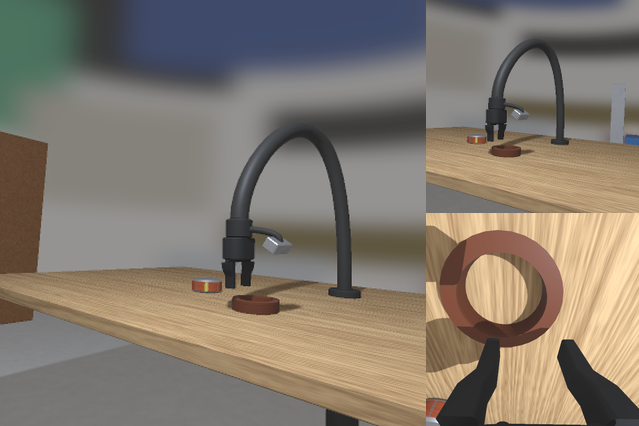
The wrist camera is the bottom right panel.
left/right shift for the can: 15.2cm left
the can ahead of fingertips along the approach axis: 2.0cm
